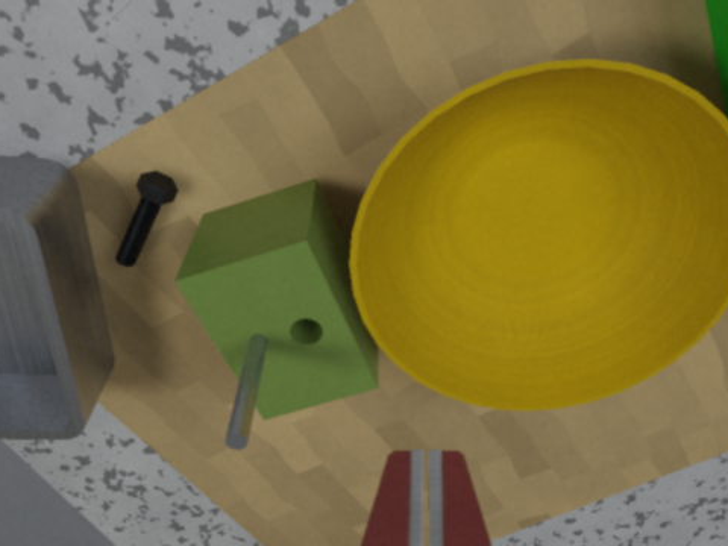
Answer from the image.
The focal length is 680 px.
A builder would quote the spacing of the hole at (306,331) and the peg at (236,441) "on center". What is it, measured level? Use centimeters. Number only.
2.2
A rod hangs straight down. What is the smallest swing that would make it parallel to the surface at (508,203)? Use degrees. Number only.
90
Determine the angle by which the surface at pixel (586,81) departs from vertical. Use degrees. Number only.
36
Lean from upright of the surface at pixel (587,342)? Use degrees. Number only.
40
